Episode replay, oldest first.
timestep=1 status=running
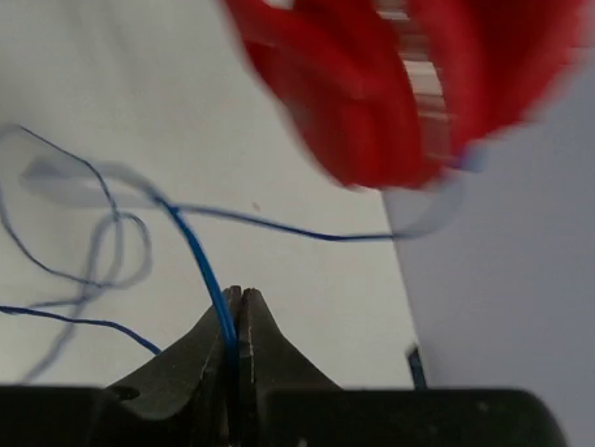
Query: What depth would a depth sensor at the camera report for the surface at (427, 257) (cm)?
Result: 67.3 centimeters
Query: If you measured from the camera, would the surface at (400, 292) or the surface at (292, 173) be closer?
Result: the surface at (292, 173)
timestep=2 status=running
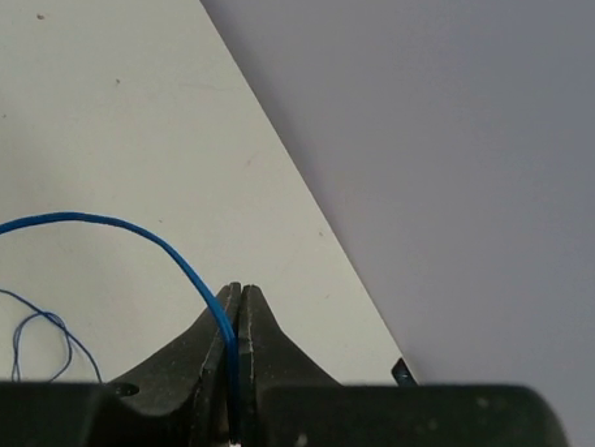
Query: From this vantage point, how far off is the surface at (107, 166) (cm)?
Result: 49.1 centimeters
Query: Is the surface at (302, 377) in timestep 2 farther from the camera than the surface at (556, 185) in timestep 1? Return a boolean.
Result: false
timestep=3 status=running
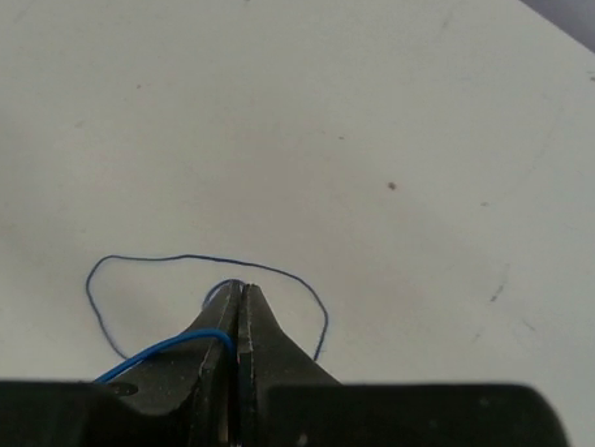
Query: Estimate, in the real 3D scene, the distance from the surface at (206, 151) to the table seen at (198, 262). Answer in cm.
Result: 9.0 centimeters
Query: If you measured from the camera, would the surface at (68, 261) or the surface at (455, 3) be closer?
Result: the surface at (68, 261)
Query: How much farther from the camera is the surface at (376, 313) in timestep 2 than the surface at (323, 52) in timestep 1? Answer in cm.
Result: 54.5 centimeters
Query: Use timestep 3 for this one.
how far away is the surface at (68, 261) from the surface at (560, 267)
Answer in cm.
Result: 37.0 centimeters
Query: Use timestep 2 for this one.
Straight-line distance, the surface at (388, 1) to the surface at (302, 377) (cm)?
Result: 49.4 centimeters
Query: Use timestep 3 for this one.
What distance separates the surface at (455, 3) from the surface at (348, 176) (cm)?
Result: 19.3 centimeters
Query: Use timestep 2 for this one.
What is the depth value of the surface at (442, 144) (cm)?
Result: 54.2 centimeters
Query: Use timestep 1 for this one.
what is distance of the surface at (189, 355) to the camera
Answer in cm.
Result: 9.0 centimeters
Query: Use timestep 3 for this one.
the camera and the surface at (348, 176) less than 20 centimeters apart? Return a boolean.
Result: false
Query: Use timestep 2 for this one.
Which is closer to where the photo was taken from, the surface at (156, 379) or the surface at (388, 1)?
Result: the surface at (156, 379)
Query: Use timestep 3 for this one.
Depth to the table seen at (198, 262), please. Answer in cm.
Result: 37.5 centimeters
